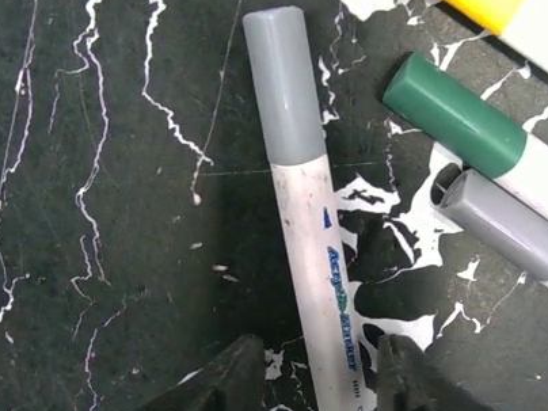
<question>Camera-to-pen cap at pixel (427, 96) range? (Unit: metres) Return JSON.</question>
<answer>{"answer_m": 0.12}</answer>
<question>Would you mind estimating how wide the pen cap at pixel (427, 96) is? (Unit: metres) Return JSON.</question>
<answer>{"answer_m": 0.01}</answer>
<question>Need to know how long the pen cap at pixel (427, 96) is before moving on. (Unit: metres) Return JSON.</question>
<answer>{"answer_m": 0.03}</answer>
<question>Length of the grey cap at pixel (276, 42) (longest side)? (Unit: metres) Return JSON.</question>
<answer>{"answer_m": 0.03}</answer>
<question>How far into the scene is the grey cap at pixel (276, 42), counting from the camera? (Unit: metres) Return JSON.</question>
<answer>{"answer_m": 0.11}</answer>
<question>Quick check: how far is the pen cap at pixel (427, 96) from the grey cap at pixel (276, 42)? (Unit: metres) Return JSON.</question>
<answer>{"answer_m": 0.03}</answer>
